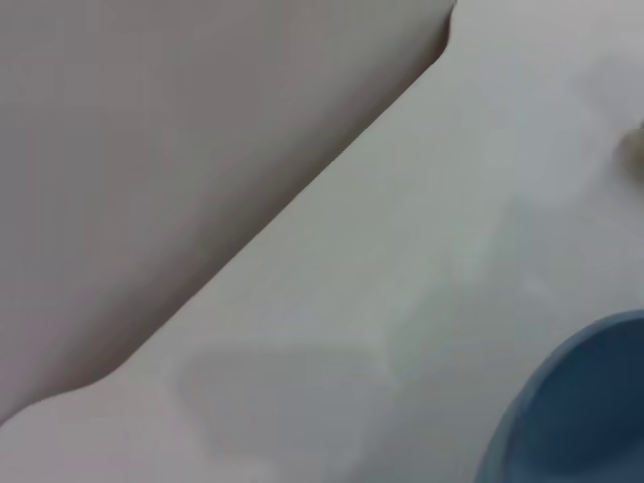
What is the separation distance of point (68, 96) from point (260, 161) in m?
0.14

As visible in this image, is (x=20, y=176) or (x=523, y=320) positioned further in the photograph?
(x=523, y=320)

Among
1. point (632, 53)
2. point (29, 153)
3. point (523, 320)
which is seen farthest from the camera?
point (632, 53)

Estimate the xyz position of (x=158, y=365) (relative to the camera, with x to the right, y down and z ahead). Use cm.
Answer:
(-8.5, 6.6, 33.4)

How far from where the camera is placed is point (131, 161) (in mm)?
299

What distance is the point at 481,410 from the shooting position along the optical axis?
0.988 ft

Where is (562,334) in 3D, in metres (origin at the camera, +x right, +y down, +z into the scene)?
(0.127, 0.046, 0.317)

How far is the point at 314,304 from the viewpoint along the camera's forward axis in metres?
0.34

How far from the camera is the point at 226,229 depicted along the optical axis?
0.39 m

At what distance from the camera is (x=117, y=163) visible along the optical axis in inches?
11.52

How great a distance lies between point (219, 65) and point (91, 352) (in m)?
0.18

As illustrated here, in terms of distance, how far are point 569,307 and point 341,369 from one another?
4.86 inches

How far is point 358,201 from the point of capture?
375mm

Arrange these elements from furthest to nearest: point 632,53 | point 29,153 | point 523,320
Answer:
1. point 632,53
2. point 523,320
3. point 29,153

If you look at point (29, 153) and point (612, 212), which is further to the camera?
point (612, 212)

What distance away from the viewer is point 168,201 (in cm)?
33.6

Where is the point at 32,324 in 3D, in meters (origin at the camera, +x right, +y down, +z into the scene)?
(-0.142, 0.040, 0.311)

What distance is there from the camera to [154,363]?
33.5 centimetres

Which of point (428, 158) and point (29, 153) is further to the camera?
point (428, 158)

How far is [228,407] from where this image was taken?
31.7 cm

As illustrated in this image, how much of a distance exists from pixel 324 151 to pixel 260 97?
0.311 feet

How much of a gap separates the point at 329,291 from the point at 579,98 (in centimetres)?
20.7

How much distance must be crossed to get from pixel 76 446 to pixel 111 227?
0.371 feet
